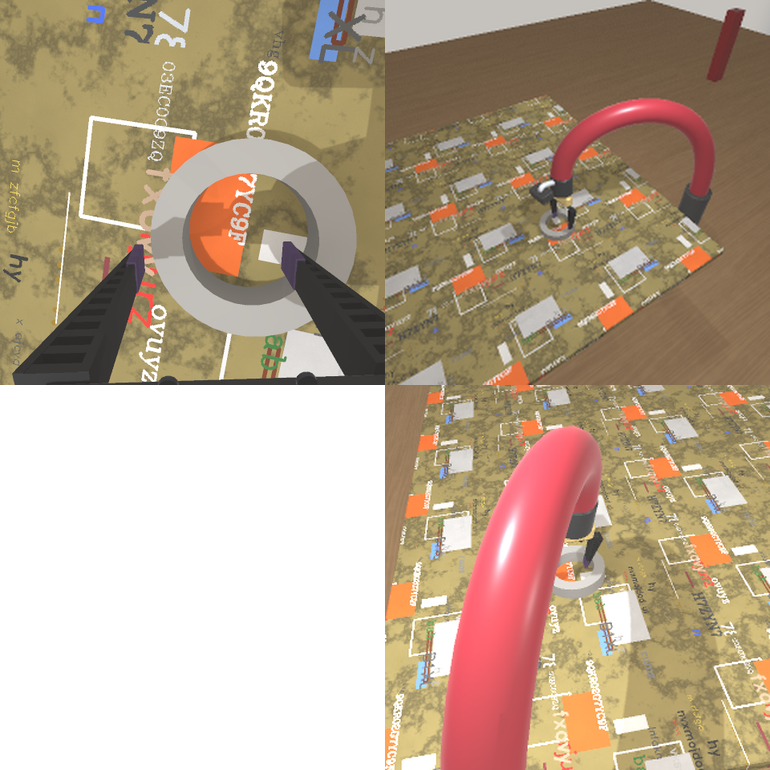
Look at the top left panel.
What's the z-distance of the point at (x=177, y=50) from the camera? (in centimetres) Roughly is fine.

17 centimetres, roughly.

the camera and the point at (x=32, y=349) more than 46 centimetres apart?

Nope.

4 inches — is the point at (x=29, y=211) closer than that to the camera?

Nope.

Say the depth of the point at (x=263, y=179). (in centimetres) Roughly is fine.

17 centimetres.

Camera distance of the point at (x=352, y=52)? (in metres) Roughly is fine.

Maybe 0.15 metres.

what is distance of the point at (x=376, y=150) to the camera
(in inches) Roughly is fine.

Roughly 6 inches.

